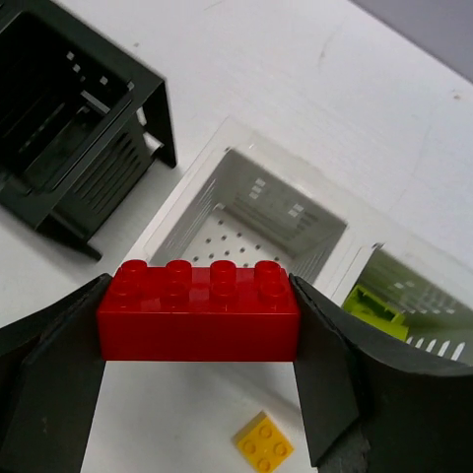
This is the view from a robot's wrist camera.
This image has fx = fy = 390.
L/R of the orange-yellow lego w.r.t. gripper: right
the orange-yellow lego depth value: 28.2 cm
